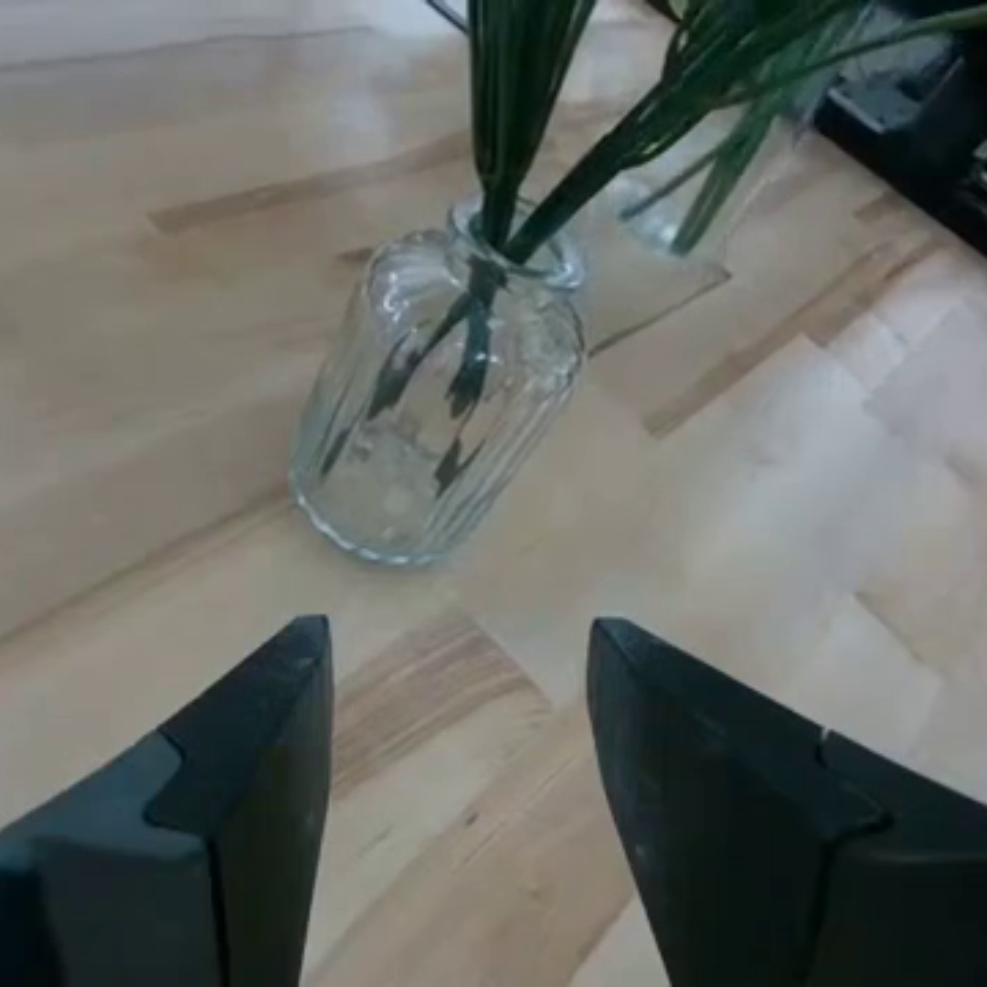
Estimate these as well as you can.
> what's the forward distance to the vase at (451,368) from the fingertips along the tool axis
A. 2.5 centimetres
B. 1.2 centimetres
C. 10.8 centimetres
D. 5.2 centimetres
C
